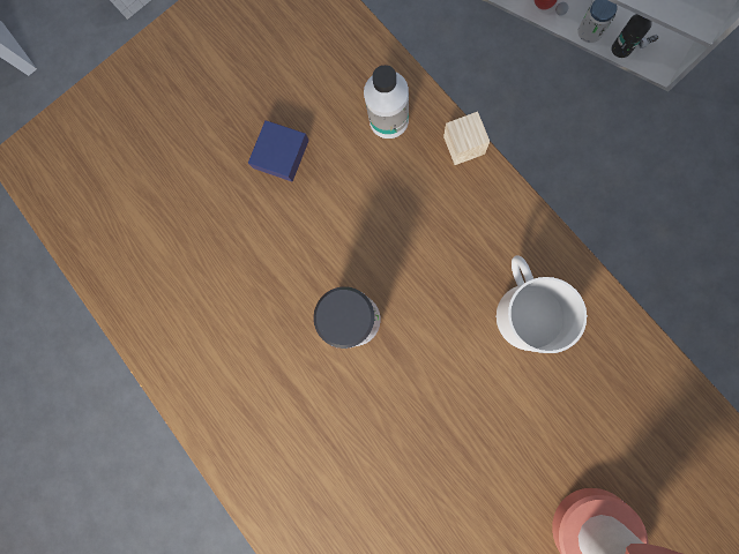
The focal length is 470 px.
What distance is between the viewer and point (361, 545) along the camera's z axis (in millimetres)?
632

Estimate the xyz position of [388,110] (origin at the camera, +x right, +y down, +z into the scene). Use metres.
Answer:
(0.025, -0.217, 0.611)

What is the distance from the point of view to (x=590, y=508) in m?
0.579

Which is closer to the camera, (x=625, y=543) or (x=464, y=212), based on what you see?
(x=625, y=543)

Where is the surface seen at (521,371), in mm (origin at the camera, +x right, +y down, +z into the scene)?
(207, 128, 639)

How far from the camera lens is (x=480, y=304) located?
0.655 m

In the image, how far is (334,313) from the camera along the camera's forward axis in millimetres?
561

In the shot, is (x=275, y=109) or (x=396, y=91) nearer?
(x=396, y=91)

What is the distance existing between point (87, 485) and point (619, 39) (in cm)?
224.6

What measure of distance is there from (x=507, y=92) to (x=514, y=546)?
1.392 metres

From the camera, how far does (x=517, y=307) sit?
646mm

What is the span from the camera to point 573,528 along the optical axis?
1.897 feet

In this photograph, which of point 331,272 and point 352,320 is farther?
point 331,272

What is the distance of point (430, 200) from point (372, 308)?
208 mm

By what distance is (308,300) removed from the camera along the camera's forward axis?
26.69 inches

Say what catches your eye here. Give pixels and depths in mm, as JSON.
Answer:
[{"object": "box", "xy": [278, 150], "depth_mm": 682}, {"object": "can", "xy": [345, 317], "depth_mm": 559}, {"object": "mug", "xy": [540, 312], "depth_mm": 642}, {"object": "bottle", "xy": [387, 102], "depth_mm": 602}]

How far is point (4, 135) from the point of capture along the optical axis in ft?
5.689

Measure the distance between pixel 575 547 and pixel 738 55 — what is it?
5.554 ft
